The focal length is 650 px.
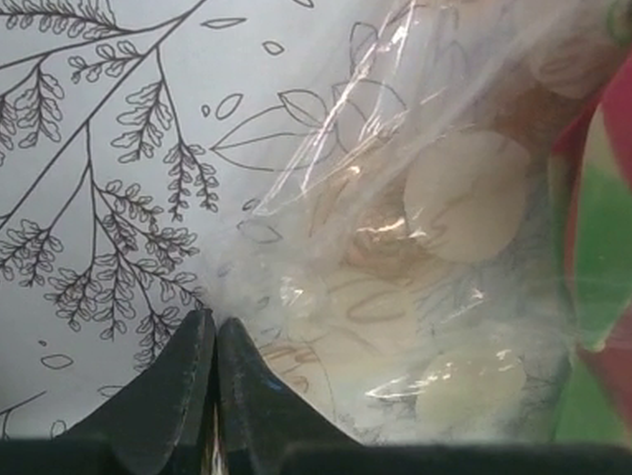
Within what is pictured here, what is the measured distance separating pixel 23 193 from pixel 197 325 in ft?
0.147

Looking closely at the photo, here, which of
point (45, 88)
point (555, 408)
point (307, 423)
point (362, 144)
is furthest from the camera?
point (555, 408)

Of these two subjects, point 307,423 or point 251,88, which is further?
point 251,88

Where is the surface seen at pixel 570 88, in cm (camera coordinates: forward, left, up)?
(14.4, -5.3, 3.1)

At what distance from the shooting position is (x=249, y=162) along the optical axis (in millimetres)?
135

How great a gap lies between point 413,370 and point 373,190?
0.167 feet

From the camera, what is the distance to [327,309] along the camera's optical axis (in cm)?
15.5

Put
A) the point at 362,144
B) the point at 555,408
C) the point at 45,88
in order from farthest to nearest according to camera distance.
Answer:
the point at 555,408 → the point at 362,144 → the point at 45,88

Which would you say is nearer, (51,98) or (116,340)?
(51,98)

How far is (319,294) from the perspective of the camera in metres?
0.152

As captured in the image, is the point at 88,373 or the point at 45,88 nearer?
the point at 45,88

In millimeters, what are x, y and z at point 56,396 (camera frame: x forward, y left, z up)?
(149, 62, -39)

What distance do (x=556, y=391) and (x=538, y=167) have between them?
0.060m

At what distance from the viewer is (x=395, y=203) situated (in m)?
0.146

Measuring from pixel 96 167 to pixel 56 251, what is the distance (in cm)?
2.1

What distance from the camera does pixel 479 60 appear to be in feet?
0.450

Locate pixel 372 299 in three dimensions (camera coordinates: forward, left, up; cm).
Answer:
(15.6, -1.3, -1.5)

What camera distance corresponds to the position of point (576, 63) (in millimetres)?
142

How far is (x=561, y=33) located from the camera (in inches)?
5.47

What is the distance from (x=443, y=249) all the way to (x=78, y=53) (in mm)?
89

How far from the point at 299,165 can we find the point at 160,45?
0.123 ft

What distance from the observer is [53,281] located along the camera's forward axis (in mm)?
136

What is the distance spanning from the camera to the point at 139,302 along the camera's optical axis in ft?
0.468
